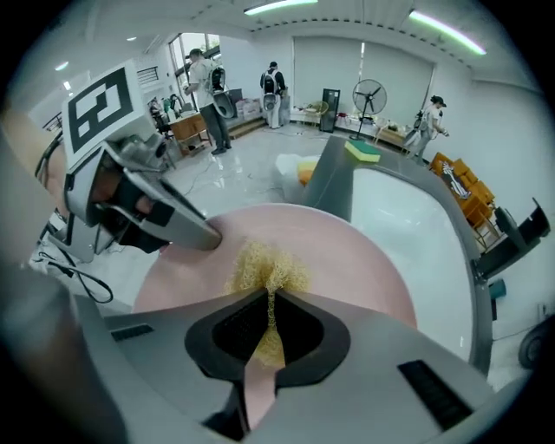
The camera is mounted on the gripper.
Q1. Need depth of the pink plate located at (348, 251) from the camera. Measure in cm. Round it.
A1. The depth is 12 centimeters.

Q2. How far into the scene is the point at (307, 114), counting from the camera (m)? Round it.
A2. It's about 2.73 meters away.

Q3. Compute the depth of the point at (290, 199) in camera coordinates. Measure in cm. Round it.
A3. It's about 113 centimeters away.

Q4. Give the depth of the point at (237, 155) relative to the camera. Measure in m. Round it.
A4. Somewhere near 1.96 meters.

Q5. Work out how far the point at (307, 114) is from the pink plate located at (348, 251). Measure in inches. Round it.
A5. approx 153 inches

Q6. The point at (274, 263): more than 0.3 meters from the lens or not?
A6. No.

